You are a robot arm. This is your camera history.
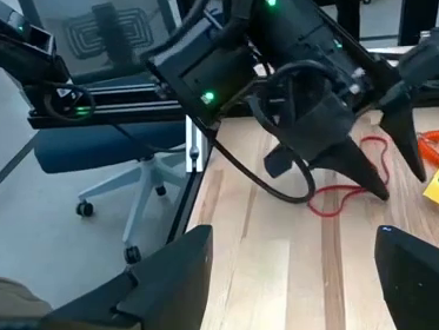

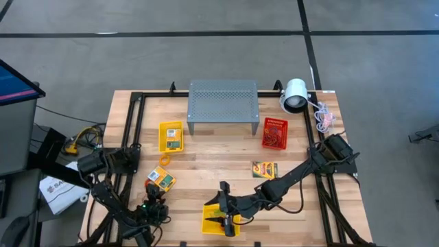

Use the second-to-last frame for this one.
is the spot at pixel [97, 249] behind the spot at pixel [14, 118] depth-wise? nope
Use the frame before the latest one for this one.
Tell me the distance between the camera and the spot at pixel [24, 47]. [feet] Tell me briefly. Somewhere near 1.6 feet.
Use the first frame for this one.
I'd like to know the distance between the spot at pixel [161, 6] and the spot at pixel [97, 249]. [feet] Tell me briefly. Around 3.1 feet, point to point.
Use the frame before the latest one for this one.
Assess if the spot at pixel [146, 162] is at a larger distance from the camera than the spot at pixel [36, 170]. nope
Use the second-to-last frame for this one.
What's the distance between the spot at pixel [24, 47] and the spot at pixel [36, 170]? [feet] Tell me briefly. Around 5.7 feet.
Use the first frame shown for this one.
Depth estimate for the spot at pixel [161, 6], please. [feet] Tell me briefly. 4.8 feet or so.
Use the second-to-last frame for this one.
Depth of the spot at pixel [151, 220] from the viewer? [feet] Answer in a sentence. I'd say 5.2 feet.
